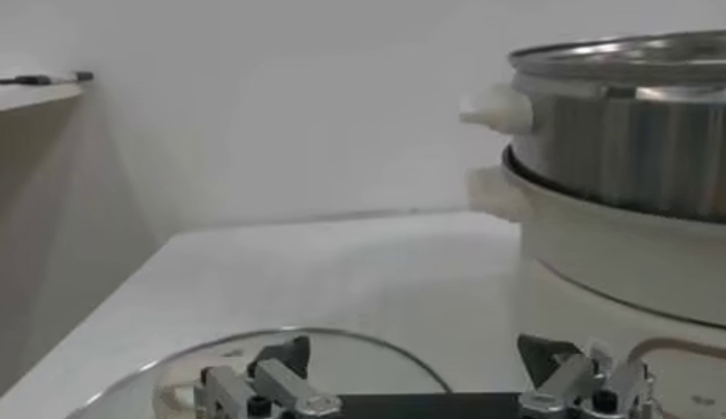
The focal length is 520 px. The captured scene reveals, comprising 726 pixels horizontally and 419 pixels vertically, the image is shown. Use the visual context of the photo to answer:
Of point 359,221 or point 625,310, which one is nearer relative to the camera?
point 625,310

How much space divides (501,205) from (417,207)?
38.6cm

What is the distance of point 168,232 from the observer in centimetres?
79.1

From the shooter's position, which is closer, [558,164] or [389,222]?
[558,164]

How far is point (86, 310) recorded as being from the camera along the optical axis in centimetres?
85.2

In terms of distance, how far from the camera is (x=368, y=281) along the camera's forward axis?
0.55m

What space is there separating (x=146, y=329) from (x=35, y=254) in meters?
0.45

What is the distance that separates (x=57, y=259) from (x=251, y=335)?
0.52m

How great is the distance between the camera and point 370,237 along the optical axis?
66.7 centimetres

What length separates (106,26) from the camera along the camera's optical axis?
70.0cm

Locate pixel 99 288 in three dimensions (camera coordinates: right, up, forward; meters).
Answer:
(-0.416, -0.124, 0.835)

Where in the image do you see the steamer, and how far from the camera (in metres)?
(701, 132), 0.227 metres

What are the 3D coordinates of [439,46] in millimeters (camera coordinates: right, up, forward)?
(98, 205, 665)

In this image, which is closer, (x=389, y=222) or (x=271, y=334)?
(x=271, y=334)

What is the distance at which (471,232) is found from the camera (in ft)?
2.14

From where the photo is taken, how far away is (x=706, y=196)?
23.3cm

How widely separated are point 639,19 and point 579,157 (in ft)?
1.49

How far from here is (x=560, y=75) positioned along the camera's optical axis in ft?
0.93
